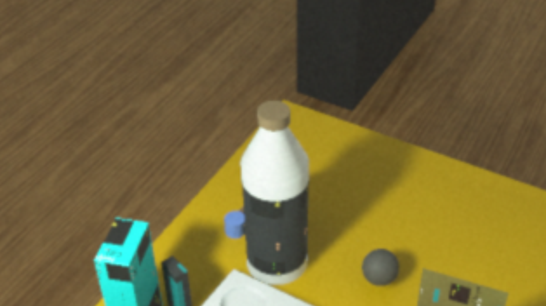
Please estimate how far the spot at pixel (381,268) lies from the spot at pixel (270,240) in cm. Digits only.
12.0

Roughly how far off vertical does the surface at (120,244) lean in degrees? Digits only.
90

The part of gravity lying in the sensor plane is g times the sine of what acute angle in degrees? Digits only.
49

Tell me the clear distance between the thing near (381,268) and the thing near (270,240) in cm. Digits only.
6.1

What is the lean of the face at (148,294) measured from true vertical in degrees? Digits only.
0

